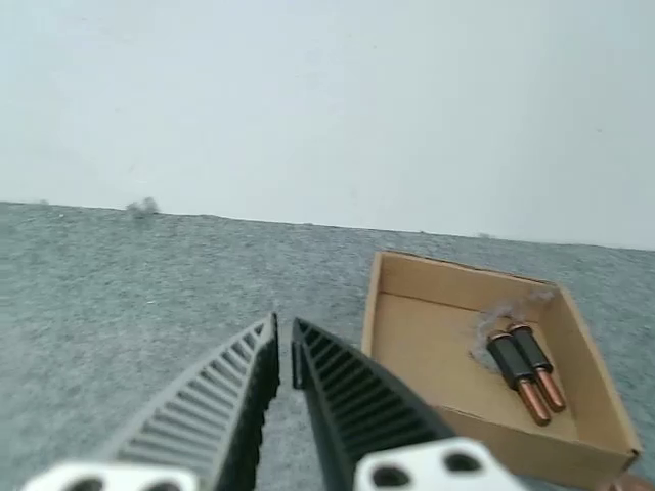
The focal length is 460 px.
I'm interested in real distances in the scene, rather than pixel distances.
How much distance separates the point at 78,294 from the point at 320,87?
266 mm

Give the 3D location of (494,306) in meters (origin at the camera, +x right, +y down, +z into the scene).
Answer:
(0.135, 0.046, 0.374)

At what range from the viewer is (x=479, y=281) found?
362mm

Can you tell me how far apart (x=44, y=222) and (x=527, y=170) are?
44.4 centimetres

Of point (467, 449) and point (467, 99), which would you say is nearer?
point (467, 449)

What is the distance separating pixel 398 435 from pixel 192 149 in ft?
1.417

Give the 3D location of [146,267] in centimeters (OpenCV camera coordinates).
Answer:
(-13.5, 1.4, 34.6)

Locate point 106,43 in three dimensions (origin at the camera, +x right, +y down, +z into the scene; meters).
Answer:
(-0.195, -0.182, 0.410)

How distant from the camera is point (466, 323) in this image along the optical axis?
0.366 m

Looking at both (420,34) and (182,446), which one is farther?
(420,34)

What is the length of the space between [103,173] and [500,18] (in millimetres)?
397

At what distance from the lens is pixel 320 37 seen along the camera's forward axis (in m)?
0.398

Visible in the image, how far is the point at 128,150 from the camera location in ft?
1.549

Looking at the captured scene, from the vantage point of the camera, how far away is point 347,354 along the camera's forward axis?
0.109 metres

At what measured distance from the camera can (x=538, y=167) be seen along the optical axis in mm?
463

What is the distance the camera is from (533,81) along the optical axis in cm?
41.2

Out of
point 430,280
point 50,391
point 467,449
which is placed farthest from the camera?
point 430,280

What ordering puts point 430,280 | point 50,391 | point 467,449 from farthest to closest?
point 430,280
point 50,391
point 467,449

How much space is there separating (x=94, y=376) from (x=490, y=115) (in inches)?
15.20

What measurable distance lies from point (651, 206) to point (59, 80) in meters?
0.601

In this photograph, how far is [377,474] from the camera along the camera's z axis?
74mm

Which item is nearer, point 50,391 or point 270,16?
point 50,391

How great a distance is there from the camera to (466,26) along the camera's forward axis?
0.388m
